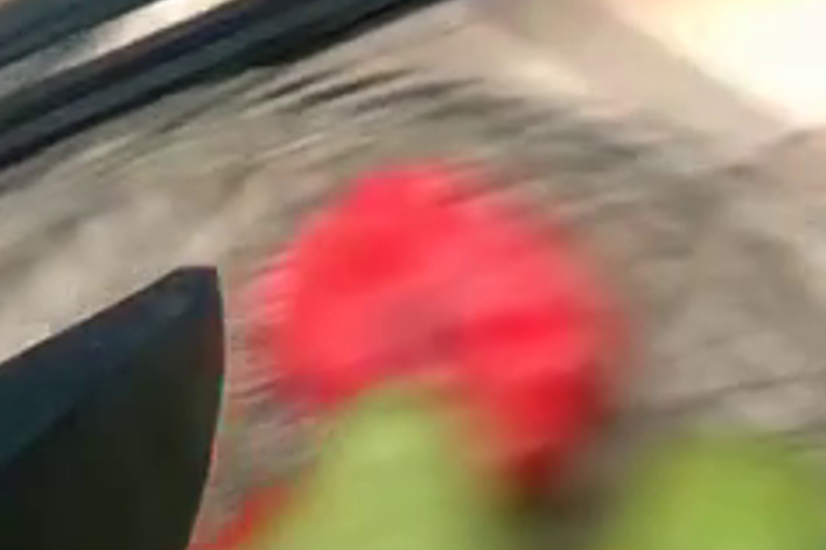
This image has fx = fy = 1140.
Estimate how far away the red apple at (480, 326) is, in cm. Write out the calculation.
Physical size ≈ 7.9 cm
Opposite edges: (276, 257), (614, 372)
Size in the image = √((614 − 276)² + (372 − 257)²) = 357 px
Distance from the camera = focal length × physical size ÷ size in the image = 1140 × 7.9 ÷ 357 = 25.2 cm
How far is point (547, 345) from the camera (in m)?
0.244
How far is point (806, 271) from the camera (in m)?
0.321
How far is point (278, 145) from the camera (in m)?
0.354
